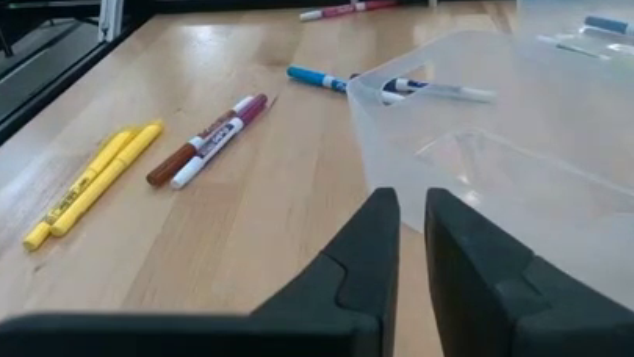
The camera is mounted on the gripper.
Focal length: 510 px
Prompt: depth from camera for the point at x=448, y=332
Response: 8.6cm

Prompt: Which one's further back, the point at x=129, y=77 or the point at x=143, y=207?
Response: the point at x=129, y=77

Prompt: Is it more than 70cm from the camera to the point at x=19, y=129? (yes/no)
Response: no

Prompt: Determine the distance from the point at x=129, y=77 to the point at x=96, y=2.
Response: 29.9cm

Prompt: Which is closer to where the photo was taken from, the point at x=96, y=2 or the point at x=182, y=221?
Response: the point at x=182, y=221

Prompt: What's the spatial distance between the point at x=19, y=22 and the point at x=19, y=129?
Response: 42.0cm

